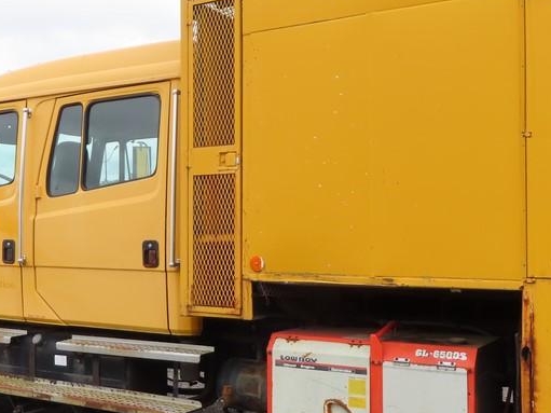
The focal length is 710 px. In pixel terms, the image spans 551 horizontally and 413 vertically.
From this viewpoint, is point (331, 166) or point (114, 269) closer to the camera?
point (331, 166)

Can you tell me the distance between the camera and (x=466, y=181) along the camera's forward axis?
10.6 ft

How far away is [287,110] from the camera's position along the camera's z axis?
3.61 meters

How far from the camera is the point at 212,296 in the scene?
3.86 metres

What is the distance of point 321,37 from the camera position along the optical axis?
355 centimetres

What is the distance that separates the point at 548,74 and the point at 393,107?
0.64 meters

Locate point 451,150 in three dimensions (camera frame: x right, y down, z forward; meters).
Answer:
(0.76, -0.25, 3.27)

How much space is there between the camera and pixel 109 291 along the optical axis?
14.3 ft

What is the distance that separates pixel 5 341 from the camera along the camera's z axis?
4.67 meters

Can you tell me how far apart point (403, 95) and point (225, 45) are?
1.07m

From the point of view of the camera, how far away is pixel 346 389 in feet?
11.5

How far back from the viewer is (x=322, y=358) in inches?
141

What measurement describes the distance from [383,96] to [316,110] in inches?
13.1

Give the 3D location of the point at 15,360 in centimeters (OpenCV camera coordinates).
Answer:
(-185, 110, 482)

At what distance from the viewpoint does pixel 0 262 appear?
4802 mm

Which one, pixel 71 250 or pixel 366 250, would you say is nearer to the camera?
pixel 366 250

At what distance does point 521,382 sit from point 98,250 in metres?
2.52

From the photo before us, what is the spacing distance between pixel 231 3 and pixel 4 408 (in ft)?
14.2

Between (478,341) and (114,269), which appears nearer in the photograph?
(478,341)

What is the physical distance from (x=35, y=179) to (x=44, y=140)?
11.0 inches

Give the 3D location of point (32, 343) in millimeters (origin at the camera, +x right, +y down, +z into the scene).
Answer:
(-1686, 955, 4726)
